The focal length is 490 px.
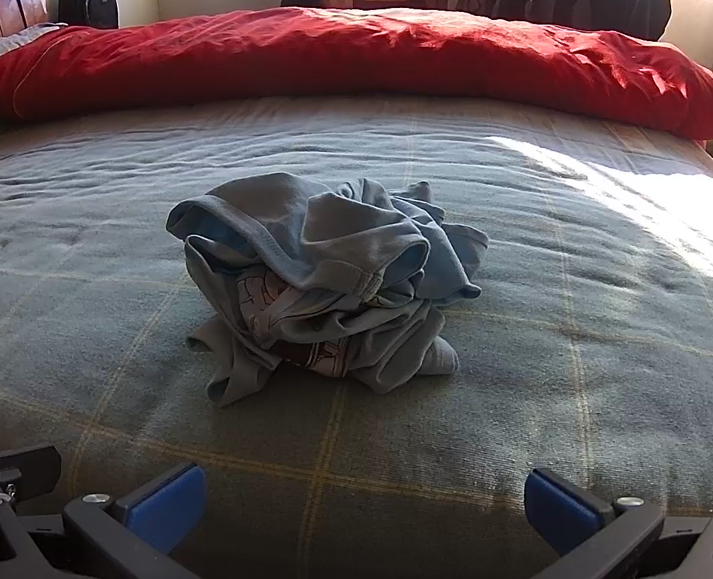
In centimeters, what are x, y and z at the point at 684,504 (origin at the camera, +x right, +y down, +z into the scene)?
(20.5, 12.7, 23.6)

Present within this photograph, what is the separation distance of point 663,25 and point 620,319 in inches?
67.30

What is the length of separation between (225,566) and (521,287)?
0.299m

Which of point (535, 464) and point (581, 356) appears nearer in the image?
point (535, 464)

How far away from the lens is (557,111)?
85.6 centimetres

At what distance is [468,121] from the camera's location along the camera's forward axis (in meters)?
0.757

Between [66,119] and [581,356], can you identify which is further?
[66,119]

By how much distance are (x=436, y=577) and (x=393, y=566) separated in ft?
0.084

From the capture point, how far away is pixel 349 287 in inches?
9.63

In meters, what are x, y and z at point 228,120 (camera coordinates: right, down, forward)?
(-0.221, -0.299, 0.811)

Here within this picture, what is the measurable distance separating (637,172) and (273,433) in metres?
0.660

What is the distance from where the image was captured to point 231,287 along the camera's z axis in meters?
0.294

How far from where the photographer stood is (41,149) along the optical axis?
0.794 meters

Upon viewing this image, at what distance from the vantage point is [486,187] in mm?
540

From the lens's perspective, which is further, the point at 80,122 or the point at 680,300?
the point at 80,122

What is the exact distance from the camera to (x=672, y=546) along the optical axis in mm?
67

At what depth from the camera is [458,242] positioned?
0.378 m

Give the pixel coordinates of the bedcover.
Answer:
(616, 324)
